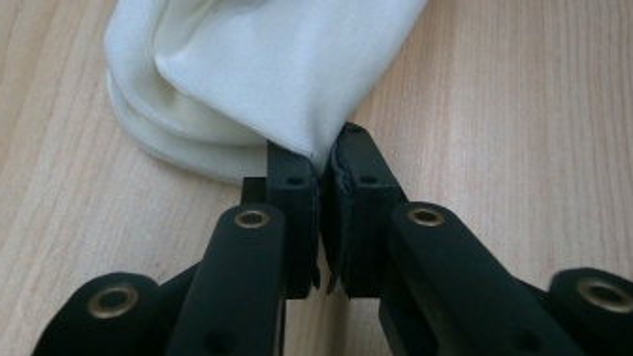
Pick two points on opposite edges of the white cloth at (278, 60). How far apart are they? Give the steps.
Physical size ≈ 6.2 cm
Opposite edges: (108, 60), (389, 60)
Size in the image = 389 − 108 = 281 px
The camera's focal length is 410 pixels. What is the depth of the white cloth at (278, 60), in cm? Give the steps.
Depth = focal length × physical size ÷ size in the image = 410 × 6.2 ÷ 281 = 9.0 cm
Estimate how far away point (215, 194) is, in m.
0.113
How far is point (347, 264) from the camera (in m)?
0.079
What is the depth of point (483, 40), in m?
0.129
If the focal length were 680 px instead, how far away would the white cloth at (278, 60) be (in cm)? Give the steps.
Depth = focal length × physical size ÷ size in the image = 680 × 6.2 ÷ 281 = 15.0 cm
